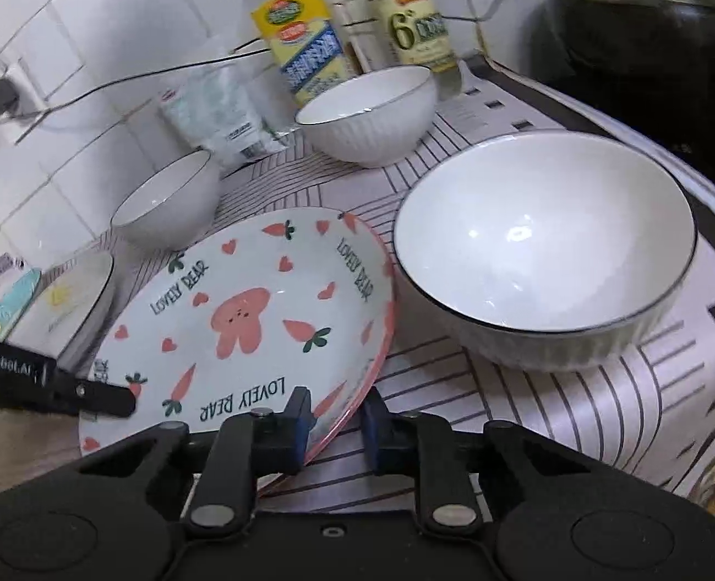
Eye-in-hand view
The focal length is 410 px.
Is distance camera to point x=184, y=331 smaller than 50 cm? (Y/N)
Y
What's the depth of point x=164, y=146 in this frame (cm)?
46.8
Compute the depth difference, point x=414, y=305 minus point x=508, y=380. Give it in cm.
5.2
